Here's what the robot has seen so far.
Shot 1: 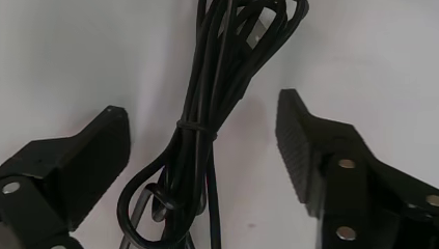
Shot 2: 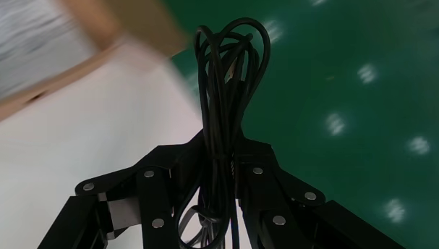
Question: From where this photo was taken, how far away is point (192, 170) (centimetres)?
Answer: 13.2 centimeters.

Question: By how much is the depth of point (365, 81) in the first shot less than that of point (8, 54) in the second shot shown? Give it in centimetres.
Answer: 10.6 centimeters.

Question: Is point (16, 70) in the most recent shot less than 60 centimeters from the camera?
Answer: Yes.

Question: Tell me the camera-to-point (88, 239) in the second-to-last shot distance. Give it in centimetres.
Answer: 15.4 centimeters.

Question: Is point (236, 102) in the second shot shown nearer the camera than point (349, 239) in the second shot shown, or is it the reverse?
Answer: Point (349, 239) in the second shot shown.

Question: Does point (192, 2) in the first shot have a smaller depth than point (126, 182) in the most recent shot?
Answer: No.

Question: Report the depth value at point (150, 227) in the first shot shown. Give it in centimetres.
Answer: 16.1 centimeters.

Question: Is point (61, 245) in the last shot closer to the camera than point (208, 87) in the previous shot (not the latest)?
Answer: Yes.

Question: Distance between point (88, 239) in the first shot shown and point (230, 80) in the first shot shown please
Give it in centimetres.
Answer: 7.3 centimeters.

